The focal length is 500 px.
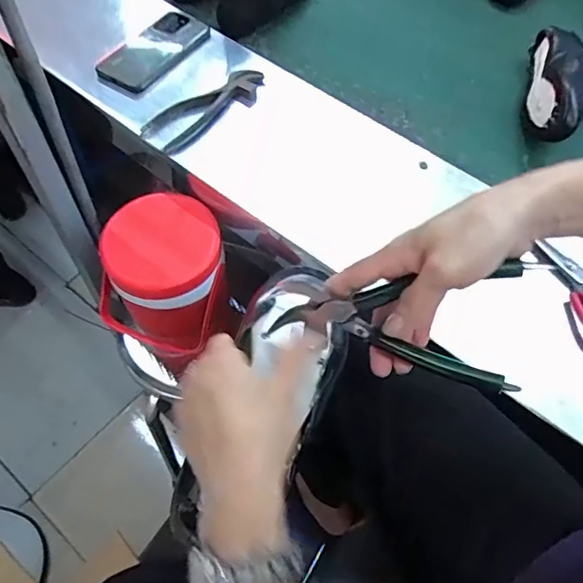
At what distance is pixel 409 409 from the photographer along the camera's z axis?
505mm

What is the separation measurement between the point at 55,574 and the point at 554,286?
41.61 inches

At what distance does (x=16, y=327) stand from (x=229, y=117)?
0.981 metres

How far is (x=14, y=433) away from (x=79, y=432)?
15.6 cm

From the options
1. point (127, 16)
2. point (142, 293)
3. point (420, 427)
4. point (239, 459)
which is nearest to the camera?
point (239, 459)

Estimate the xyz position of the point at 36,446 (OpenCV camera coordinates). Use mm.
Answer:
(-615, 373, 1210)

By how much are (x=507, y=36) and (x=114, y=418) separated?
1.183m

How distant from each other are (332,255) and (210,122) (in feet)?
0.802

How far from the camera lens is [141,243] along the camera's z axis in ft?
1.982

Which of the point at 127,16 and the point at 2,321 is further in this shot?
the point at 2,321

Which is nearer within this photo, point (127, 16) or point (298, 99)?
point (298, 99)

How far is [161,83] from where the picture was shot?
700 mm

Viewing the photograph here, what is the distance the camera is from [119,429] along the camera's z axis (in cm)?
121.1

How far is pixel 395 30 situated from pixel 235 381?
895mm

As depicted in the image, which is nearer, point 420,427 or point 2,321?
point 420,427

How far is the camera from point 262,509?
0.776 feet

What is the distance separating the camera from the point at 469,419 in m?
0.491

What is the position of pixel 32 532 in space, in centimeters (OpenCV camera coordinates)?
(-55.1, 51.2, 106.7)

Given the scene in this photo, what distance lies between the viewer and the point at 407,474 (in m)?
0.489

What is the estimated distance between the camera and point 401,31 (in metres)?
0.955

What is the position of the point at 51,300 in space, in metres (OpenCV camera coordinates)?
(-0.662, 0.026, 1.388)

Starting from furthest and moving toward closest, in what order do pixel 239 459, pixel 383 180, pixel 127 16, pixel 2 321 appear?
pixel 2 321
pixel 127 16
pixel 383 180
pixel 239 459

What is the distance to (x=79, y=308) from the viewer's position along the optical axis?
1392 mm
